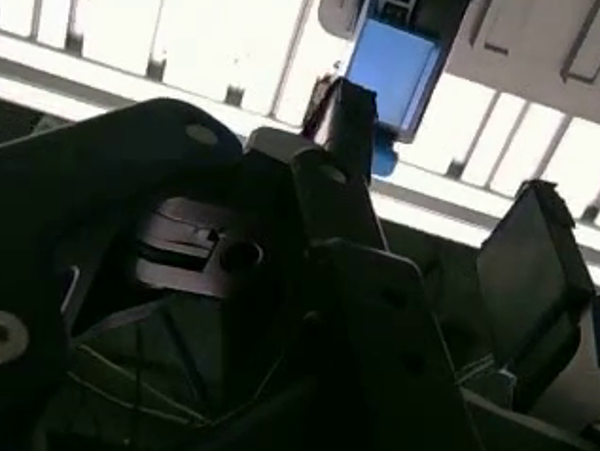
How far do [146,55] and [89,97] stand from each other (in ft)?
0.131

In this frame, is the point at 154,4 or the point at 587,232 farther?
the point at 587,232

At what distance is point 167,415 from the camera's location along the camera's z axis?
5.490 ft

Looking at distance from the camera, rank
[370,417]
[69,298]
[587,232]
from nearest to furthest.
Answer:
[370,417]
[69,298]
[587,232]

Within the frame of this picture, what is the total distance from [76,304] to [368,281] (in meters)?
0.036

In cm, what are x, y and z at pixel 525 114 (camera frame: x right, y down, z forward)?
(11.4, -5.6, 36.8)

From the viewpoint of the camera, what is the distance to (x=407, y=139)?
20.9 cm

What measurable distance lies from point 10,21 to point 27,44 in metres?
0.013

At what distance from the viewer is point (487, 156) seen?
384 mm

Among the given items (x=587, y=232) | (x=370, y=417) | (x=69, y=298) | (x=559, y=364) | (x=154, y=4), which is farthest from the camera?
(x=587, y=232)

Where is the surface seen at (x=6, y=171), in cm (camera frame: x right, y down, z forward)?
(-3.3, -0.6, 9.0)

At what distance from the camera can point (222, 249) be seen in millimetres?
112

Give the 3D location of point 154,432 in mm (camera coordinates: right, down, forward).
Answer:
(-317, 458, 1712)

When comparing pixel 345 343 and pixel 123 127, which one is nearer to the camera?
pixel 345 343

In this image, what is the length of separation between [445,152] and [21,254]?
325 mm

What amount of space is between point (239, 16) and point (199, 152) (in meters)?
0.267

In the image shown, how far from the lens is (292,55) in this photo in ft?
1.208

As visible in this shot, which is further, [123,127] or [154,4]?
[154,4]

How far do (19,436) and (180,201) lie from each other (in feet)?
0.142

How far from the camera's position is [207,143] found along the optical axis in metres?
0.111

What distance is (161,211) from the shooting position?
4.16 inches

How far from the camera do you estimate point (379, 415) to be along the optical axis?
74 mm

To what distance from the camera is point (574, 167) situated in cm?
38.1
